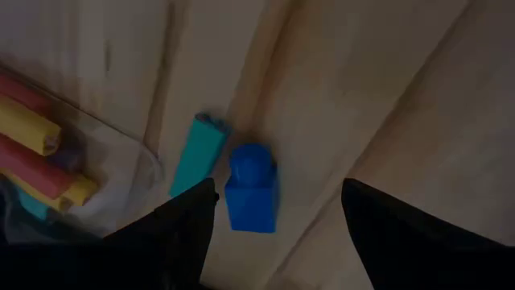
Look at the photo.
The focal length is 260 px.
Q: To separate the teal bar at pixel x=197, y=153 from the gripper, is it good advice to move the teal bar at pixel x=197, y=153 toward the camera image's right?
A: no
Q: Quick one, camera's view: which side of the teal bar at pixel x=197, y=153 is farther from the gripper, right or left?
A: left
